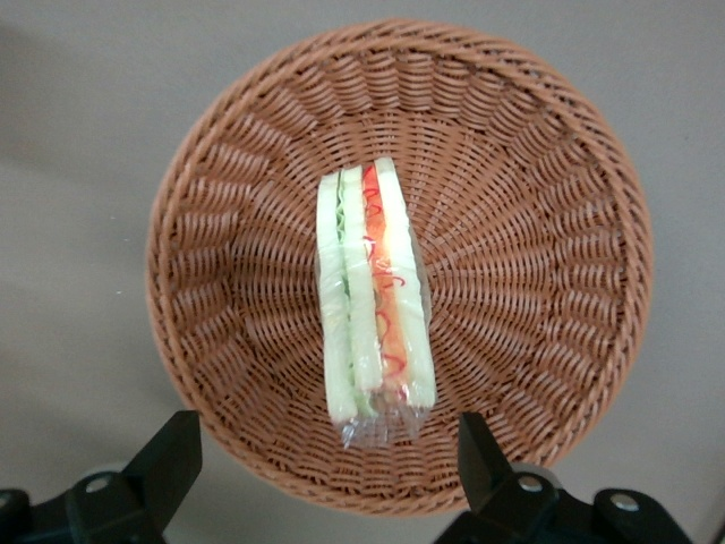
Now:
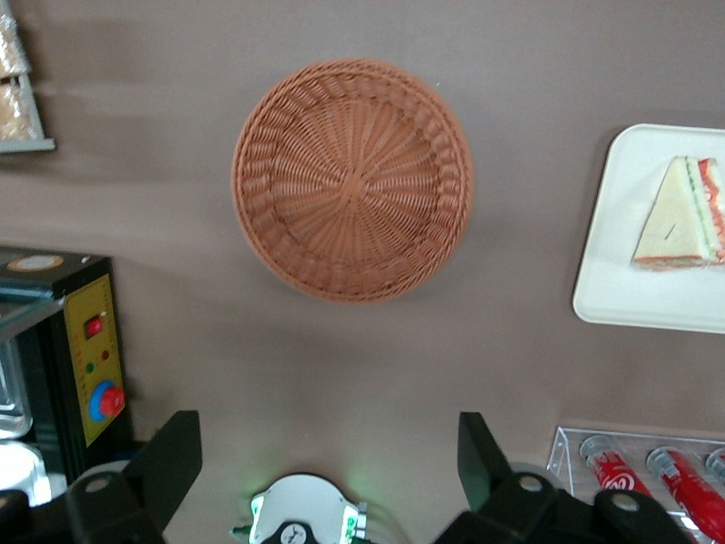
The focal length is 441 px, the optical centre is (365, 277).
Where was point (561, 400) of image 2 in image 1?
out of view
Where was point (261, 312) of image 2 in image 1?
hidden
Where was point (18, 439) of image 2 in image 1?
out of view
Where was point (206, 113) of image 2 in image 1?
[151, 65]
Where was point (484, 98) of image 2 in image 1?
[663, 192]
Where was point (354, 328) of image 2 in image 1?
[312, 526]
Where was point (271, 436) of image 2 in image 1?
out of view
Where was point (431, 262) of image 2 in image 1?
hidden
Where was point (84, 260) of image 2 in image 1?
out of view
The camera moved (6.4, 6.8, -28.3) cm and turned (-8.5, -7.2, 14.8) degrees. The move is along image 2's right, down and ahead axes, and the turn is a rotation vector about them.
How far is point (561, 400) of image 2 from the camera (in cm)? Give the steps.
In image 1: out of view, so can't triangulate
Estimated depth ~ 67.3 cm
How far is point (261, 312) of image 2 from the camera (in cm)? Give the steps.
In image 1: hidden, so can't triangulate
Estimated depth ~ 65.4 cm
